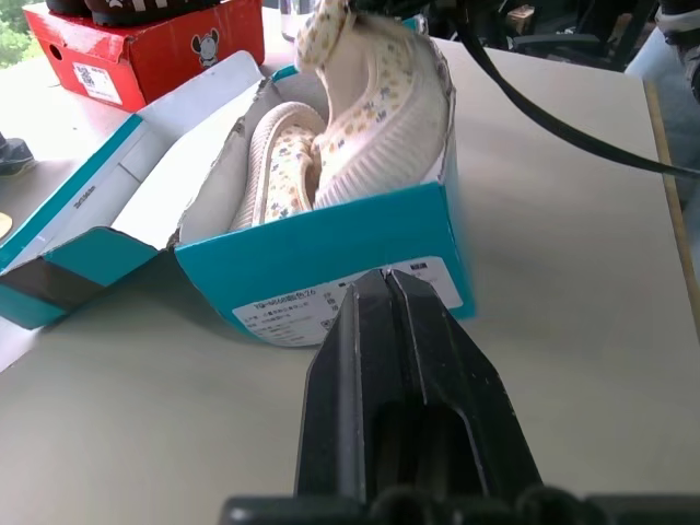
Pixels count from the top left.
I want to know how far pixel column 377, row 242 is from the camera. 8.0 in
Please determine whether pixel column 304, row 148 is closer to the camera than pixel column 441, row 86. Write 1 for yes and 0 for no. 0
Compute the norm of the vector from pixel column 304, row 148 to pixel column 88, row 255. 5.5 in
